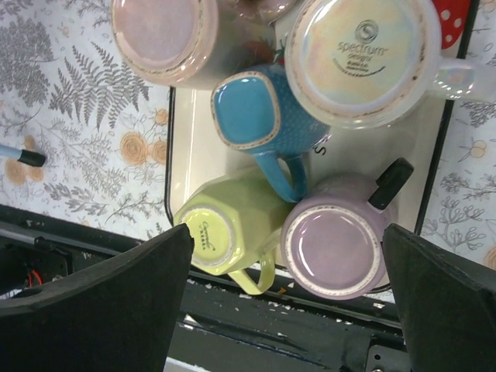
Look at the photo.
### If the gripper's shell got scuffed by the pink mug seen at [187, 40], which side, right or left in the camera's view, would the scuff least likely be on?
right

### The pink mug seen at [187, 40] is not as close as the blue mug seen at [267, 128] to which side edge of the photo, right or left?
right

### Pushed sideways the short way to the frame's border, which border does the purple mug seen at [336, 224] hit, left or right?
right

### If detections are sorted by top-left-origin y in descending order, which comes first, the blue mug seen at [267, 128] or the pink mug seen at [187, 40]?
the blue mug

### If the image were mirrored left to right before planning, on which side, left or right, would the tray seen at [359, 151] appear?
left

